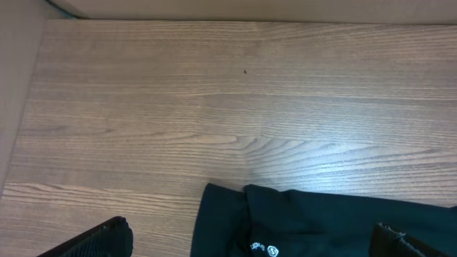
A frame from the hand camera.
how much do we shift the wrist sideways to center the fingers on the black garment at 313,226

Should be 0.109 m right.

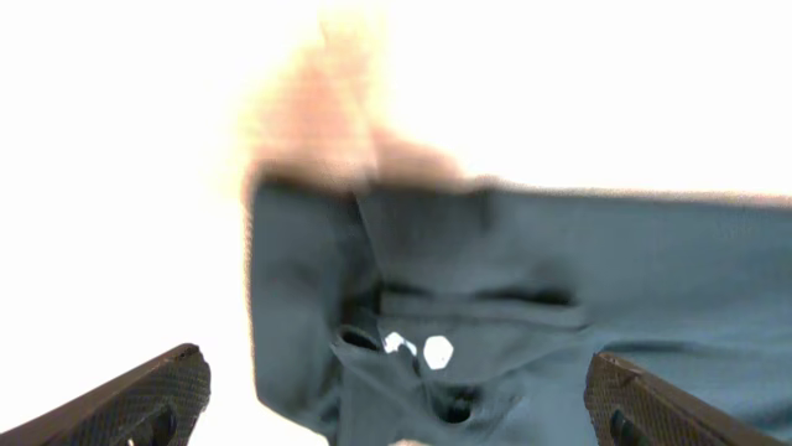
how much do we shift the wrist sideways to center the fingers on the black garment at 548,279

Should be 0.102 m right.

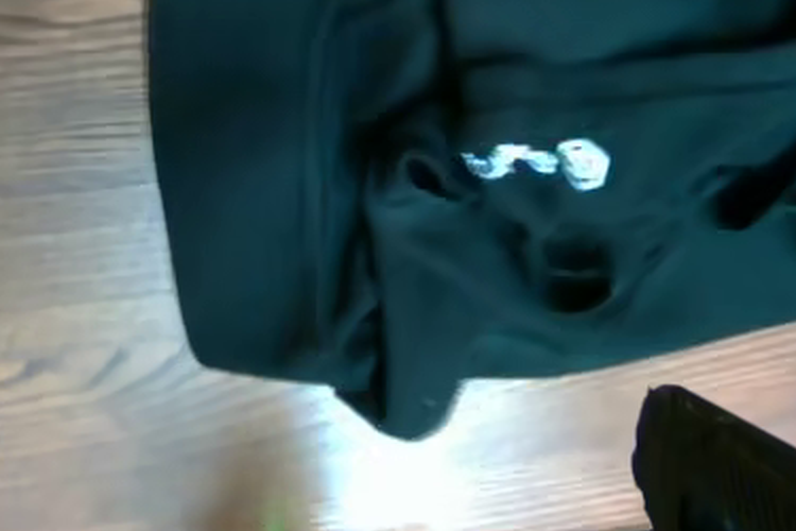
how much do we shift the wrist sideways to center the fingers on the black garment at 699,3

Should be 0.138 m right.

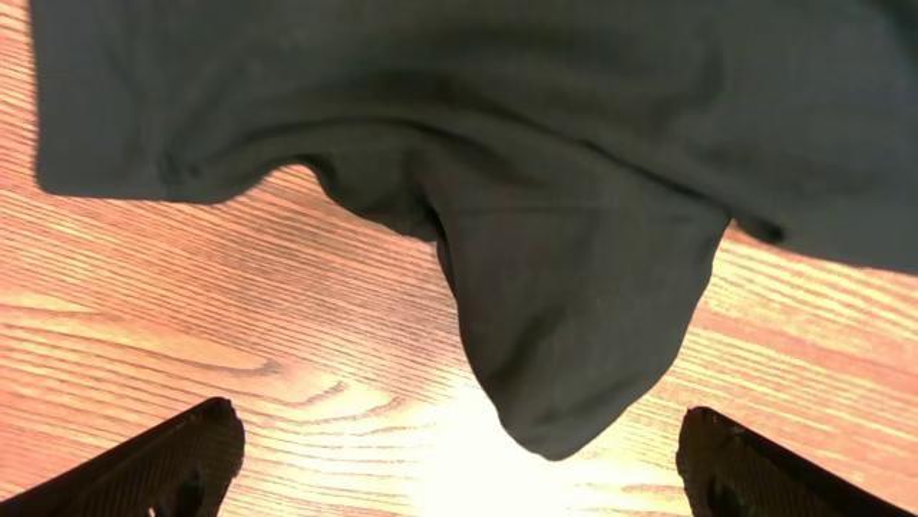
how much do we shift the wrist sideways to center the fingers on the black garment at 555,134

Should be 0.044 m right.

